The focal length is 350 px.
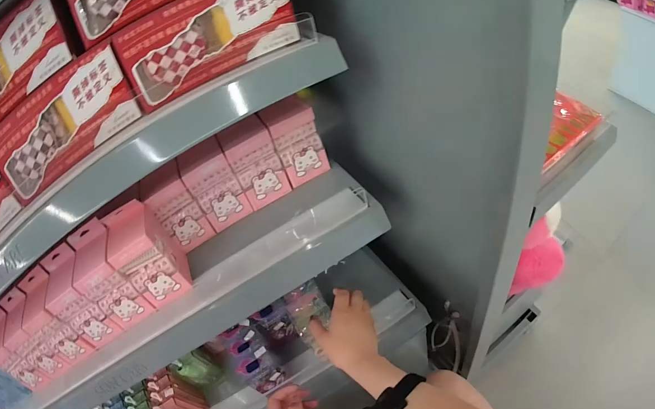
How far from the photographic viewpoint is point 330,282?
77.8 cm

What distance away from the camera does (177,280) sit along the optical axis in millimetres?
461

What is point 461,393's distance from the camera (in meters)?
0.386

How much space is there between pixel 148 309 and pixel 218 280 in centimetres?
12.6

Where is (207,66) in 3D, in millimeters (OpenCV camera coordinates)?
(-135, -149, 338)

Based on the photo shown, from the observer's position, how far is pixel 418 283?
2.446 ft

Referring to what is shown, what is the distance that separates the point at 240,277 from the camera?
18.54 inches

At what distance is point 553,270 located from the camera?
460 millimetres

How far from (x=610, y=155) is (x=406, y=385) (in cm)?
198.5

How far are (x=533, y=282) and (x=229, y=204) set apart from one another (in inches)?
19.63

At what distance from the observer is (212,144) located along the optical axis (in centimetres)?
52.0

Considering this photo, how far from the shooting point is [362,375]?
41.9cm

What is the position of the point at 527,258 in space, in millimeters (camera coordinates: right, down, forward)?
(299, 81, 449)

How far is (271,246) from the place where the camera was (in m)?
0.500

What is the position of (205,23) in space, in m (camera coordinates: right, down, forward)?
(-0.136, -0.192, 0.315)
